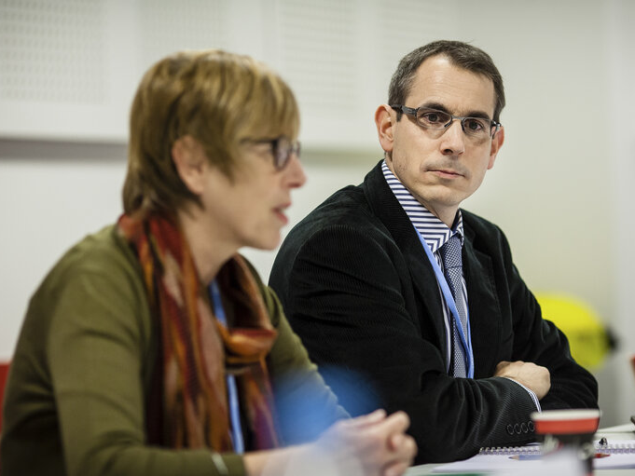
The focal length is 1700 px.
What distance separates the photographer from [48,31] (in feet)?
25.0

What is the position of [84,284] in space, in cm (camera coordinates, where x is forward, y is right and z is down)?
(251, -34, 7)

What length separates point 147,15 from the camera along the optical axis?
8245mm

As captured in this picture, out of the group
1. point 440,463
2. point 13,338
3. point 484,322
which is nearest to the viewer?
point 440,463

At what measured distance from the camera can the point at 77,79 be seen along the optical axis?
7785 mm

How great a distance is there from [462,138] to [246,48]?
4376 millimetres

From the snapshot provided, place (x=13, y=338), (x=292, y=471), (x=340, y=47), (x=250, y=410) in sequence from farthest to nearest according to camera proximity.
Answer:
1. (x=340, y=47)
2. (x=13, y=338)
3. (x=250, y=410)
4. (x=292, y=471)

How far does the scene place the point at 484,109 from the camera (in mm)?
4748

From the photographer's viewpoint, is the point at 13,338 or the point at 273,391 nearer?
the point at 273,391

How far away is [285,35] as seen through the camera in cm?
916

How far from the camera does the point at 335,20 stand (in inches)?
378

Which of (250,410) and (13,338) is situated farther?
(13,338)

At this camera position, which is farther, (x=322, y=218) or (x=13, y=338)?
(x=13, y=338)

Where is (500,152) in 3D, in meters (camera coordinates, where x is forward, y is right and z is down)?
(10.93, 1.17, -0.55)

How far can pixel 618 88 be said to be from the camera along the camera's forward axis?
425 inches

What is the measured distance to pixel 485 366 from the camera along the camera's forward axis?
14.9ft

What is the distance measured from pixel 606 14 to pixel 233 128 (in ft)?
27.7

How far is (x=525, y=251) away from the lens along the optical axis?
35.6 ft

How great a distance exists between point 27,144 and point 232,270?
4794 mm

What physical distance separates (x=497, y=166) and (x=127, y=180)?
8244 millimetres

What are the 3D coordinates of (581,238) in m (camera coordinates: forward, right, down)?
(10.83, 1.68, 0.00)

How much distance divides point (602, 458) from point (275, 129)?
3.63 feet

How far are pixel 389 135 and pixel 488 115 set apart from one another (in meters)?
0.34
